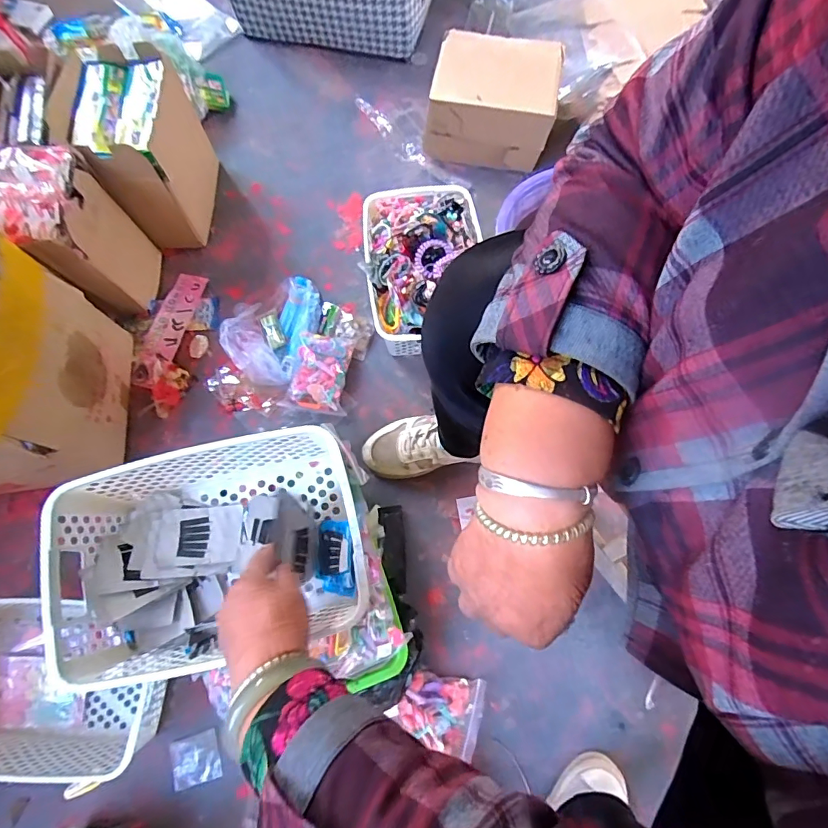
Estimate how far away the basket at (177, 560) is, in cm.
47.2
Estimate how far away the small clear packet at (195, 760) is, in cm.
63.6
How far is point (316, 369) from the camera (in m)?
0.777
